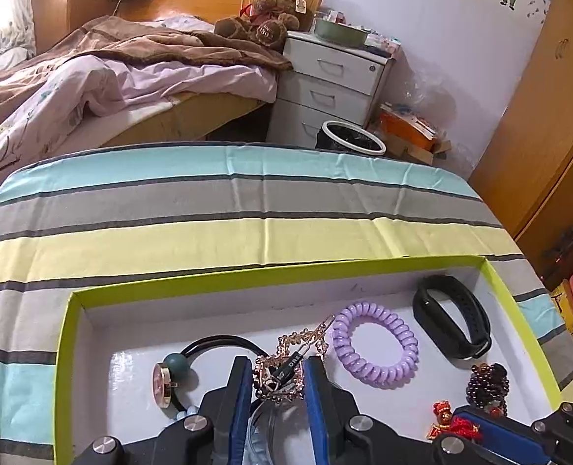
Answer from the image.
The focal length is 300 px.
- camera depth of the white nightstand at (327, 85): 43.1in
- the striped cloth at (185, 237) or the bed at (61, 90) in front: the striped cloth
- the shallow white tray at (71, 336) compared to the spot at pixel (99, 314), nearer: the shallow white tray at (71, 336)
